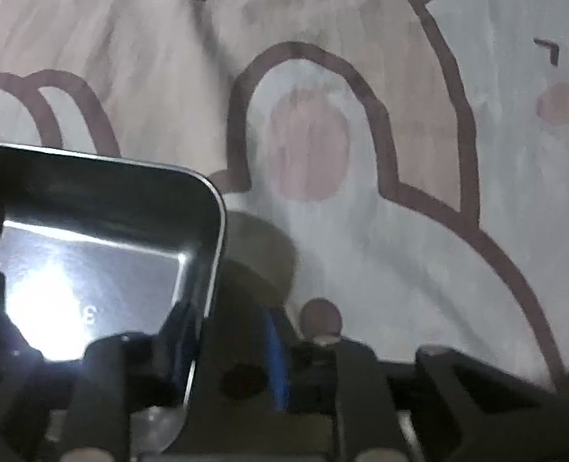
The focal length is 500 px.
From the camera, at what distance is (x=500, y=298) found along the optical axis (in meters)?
0.232

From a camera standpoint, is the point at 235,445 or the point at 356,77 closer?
the point at 235,445

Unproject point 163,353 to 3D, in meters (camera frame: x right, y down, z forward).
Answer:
(-0.025, 0.026, 0.100)

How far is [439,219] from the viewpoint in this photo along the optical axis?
24.2 cm

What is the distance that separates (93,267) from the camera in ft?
0.644

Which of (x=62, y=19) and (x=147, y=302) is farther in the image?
(x=62, y=19)

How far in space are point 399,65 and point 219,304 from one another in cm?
16.8

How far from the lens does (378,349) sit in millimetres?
218

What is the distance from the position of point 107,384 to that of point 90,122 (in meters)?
0.195

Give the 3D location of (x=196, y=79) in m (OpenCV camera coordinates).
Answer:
(-0.046, -0.081, 0.253)

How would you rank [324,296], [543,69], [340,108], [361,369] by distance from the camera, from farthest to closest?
[543,69]
[340,108]
[324,296]
[361,369]

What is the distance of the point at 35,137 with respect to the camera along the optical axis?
0.234 metres

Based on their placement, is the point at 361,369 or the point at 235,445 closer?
the point at 361,369

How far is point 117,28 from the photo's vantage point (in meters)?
0.261

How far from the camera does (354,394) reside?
7.9cm

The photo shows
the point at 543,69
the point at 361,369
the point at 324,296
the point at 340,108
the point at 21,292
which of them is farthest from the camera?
the point at 543,69

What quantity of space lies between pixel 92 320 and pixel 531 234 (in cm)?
22.1

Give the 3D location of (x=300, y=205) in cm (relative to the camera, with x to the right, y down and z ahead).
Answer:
(0.8, -1.2, 23.6)

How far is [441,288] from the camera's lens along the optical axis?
0.230m

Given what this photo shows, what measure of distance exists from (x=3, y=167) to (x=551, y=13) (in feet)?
1.202

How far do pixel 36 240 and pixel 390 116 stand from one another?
0.615ft

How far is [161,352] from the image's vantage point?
9.9 cm

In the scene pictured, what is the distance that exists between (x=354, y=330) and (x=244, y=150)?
0.332ft
